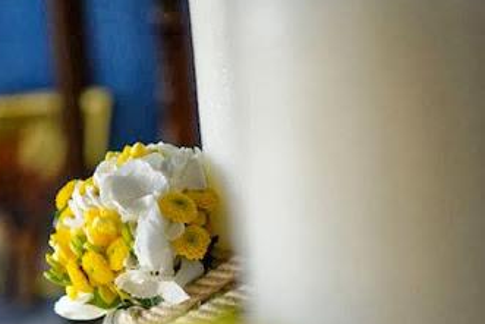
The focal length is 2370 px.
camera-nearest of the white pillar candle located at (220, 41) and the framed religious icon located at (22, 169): The white pillar candle
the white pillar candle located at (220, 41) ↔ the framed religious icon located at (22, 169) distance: 8.8 feet
